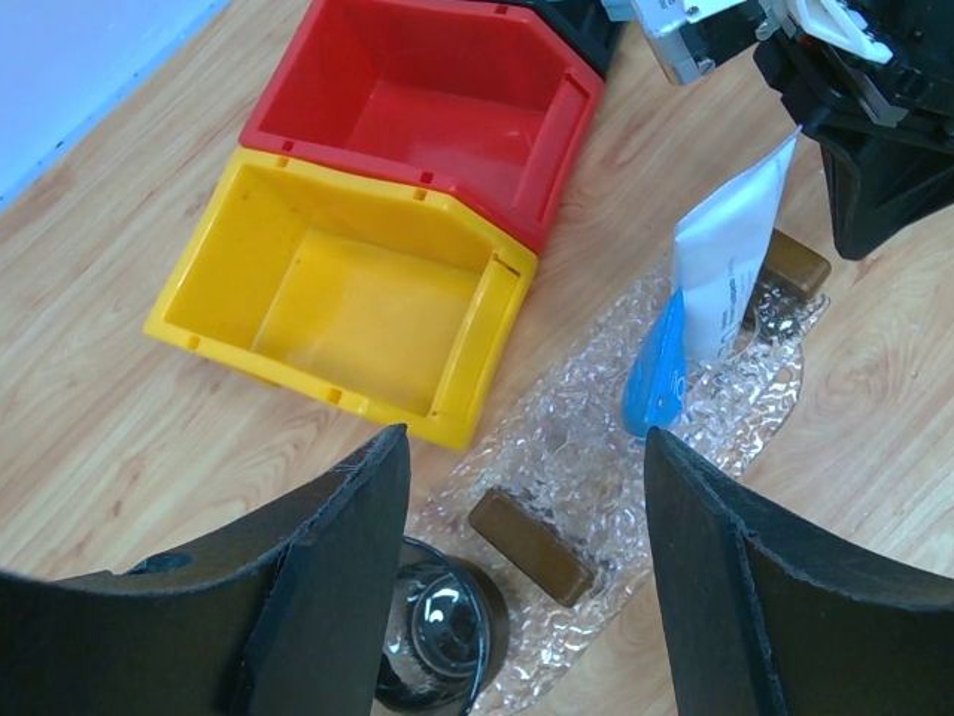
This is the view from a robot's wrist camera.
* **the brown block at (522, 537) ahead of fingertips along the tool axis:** 3.5 cm
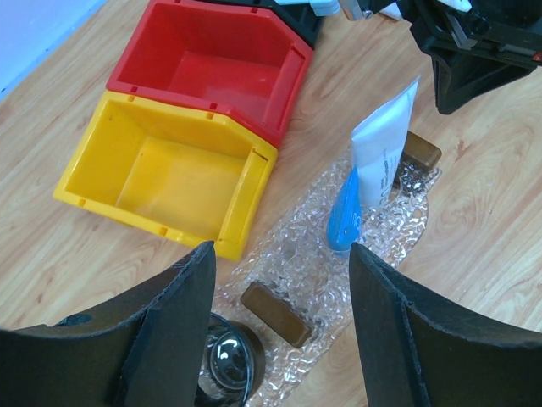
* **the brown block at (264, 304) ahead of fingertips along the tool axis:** 3.6 cm
